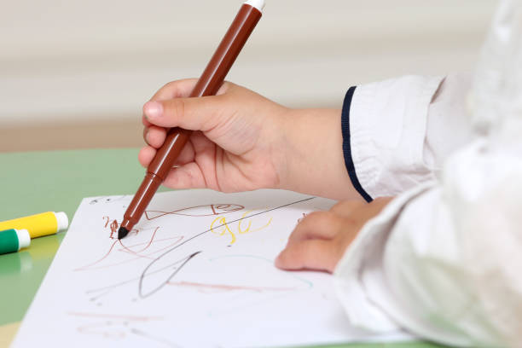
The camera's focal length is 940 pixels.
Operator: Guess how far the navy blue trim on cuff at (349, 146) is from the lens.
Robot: Approx. 17.8in
